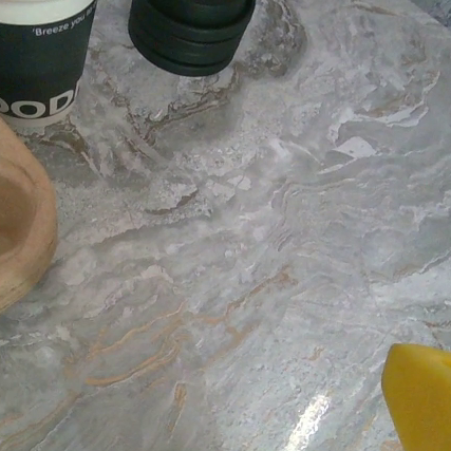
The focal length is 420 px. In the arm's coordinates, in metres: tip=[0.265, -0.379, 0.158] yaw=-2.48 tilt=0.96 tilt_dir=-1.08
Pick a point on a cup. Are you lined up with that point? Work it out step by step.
Cup: at (21, 31)
Spot straight below the gripper: (115, 403)
Error right in the image ≈ -0.063 m
Error up in the image ≈ 0.149 m
Image right, in the arm's axes = (cos(yaw), sin(yaw)) = (cos(-2.48), sin(-2.48)) = (-0.789, -0.614)
Image up, in the arm's axes = (-sin(yaw), cos(yaw)) = (0.614, -0.789)
Move = error right * image right + error up * image up = -0.063 * (-0.789, -0.614) + 0.149 * (0.614, -0.789) = (0.141, -0.079) m
New position = tip + move = (0.265, -0.379) + (0.141, -0.079) = (0.406, -0.458) m
Distance to move = sqrt(0.141^2 + (-0.079)^2) = 0.162 m
Lined up (within 0.02 m)? 0.162 >= 0.02, so no
